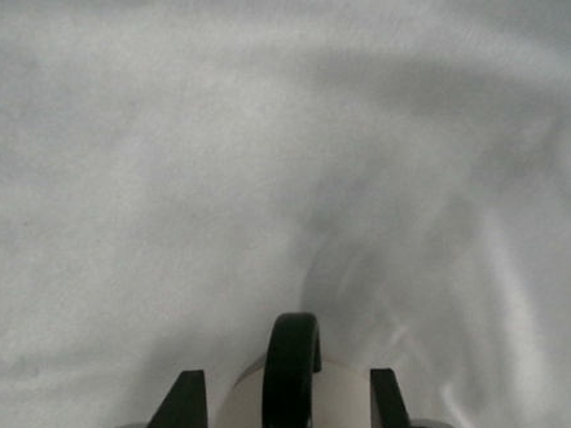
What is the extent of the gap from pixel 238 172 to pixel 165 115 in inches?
1.44

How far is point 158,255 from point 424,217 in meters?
0.114

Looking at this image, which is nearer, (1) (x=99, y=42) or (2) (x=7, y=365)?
(1) (x=99, y=42)

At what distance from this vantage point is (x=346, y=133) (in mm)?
195

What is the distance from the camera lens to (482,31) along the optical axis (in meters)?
0.177

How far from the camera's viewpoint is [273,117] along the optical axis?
0.196 metres

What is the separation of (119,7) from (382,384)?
0.535 feet

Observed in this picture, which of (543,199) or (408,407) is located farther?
(408,407)

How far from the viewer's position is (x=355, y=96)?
7.49 inches

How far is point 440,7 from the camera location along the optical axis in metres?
0.177

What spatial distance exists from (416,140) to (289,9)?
69mm

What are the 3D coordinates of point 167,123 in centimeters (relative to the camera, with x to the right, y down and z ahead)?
(-4.7, -3.6, 20.2)

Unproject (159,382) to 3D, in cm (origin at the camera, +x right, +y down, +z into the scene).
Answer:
(-5.9, 7.9, 24.0)

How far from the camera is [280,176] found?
0.203m

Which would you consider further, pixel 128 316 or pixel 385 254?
pixel 128 316

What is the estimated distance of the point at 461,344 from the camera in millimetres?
216

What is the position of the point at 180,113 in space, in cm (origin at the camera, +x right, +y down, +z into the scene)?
(-4.1, -4.0, 20.0)

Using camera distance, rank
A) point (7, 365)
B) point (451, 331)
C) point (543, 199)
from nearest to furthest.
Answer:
point (543, 199) < point (451, 331) < point (7, 365)

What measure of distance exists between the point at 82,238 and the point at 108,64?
0.247 feet

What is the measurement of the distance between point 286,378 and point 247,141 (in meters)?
0.095

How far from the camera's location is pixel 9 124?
0.210 meters

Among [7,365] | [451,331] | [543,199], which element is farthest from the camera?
[7,365]

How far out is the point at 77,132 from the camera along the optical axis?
20.8cm
